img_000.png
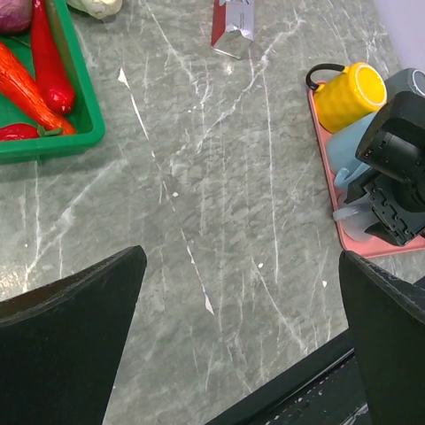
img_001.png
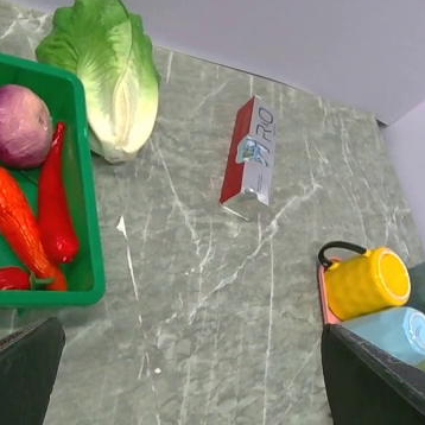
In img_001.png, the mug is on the right.
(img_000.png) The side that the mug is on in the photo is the right.
